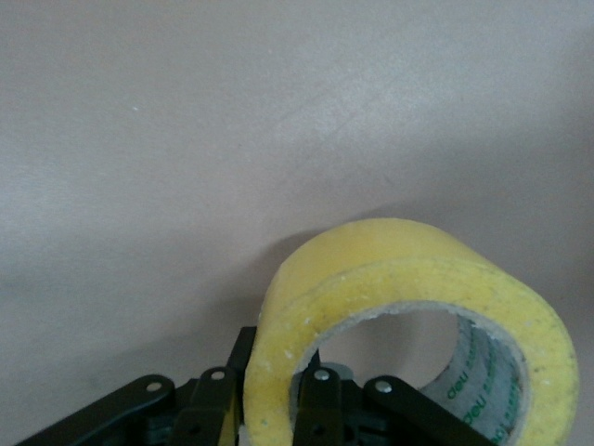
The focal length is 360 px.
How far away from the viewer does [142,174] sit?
170mm

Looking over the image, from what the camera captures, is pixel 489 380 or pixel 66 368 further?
pixel 66 368

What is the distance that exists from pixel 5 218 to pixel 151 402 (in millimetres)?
120

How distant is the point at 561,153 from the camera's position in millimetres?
202

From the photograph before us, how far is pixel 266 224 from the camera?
18.0 cm

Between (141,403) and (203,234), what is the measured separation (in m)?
0.090

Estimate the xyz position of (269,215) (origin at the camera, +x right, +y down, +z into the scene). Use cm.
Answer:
(-1.5, -0.6, 17.9)

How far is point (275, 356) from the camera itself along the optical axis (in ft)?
0.387

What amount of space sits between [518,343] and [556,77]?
15.9cm

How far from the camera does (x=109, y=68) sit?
6.39 inches

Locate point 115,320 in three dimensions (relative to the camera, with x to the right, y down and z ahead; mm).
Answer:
(-91, 46, 176)

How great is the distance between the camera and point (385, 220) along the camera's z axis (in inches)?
5.85

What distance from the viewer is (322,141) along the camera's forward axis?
0.179 meters

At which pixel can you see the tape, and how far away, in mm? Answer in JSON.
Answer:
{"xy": [409, 270], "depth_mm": 110}

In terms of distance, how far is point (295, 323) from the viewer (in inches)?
4.53

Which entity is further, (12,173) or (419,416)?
(12,173)

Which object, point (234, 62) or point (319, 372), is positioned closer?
point (319, 372)

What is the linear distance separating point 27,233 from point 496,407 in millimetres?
213
